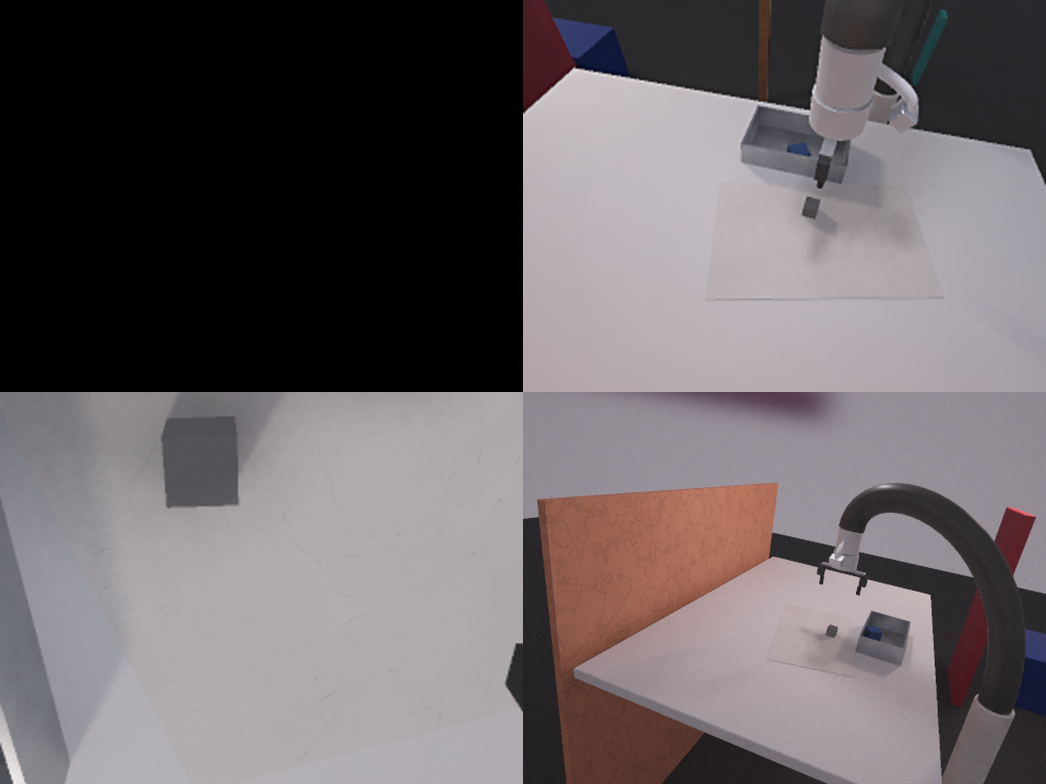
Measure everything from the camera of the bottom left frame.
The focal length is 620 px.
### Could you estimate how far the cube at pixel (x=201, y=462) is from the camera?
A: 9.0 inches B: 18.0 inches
A

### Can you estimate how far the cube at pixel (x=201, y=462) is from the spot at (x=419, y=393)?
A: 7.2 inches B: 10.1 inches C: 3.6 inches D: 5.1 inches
C

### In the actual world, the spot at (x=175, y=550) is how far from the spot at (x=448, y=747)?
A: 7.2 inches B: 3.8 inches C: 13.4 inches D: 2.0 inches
A

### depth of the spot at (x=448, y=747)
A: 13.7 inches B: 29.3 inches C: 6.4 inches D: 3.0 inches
A

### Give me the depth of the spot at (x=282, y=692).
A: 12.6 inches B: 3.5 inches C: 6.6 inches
A

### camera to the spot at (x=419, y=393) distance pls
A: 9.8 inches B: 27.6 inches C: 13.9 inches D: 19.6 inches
A

